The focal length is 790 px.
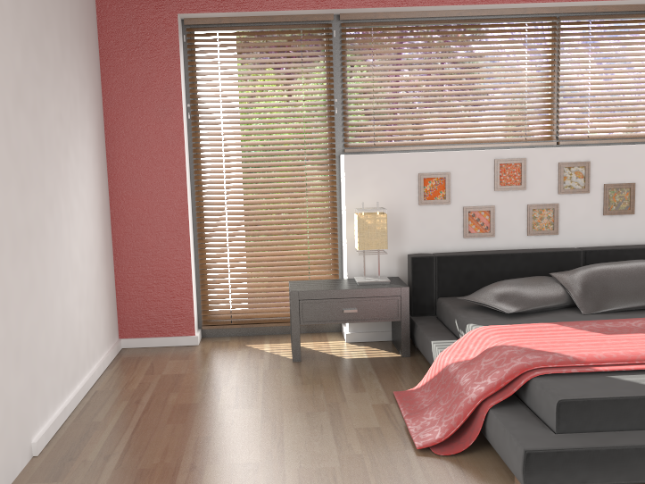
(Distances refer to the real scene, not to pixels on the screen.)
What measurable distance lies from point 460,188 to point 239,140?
1482 millimetres

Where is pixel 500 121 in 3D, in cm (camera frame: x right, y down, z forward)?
(119, -80, 537)

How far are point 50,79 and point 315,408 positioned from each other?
6.67 ft

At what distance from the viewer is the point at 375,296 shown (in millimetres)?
4647

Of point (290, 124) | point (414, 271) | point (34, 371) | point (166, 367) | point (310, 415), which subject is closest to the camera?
point (34, 371)

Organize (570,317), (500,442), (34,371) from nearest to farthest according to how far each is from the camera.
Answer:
1. (500,442)
2. (34,371)
3. (570,317)

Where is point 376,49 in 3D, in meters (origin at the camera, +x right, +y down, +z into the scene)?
(0.35, -1.26, 5.27)

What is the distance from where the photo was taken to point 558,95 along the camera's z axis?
536 cm

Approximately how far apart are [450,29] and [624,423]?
3.12 meters

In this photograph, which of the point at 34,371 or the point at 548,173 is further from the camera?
the point at 548,173

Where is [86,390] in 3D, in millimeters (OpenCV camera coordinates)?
(-1248, 784, 4115)

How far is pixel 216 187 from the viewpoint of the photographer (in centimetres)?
524

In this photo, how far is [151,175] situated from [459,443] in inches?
108

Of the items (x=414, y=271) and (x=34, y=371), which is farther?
(x=414, y=271)

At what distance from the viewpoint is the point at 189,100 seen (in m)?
5.19

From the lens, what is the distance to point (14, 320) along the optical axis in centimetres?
311

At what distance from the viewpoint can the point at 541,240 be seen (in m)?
5.13

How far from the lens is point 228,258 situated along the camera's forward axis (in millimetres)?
5309

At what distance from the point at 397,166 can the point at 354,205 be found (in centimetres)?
36

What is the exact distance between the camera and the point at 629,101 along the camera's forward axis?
541 cm

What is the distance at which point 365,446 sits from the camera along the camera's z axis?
10.8 feet

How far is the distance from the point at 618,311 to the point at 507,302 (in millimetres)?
595
